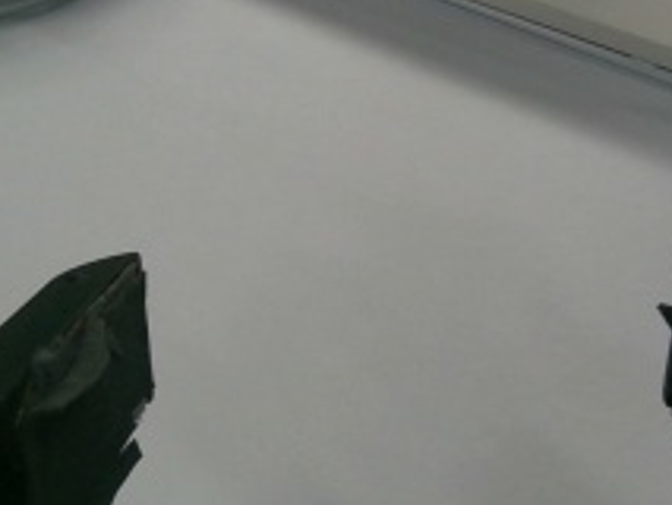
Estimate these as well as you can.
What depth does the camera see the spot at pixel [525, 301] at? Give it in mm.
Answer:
I'd estimate 212 mm.
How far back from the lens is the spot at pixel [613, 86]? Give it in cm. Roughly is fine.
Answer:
Close to 27 cm.
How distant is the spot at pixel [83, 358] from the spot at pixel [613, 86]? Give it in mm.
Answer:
Around 248 mm.
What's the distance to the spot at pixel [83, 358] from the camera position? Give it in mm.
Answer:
Estimated at 77 mm.
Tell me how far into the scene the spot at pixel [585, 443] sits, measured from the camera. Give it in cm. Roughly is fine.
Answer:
Its depth is about 18 cm.
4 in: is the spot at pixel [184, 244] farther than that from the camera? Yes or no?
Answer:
Yes
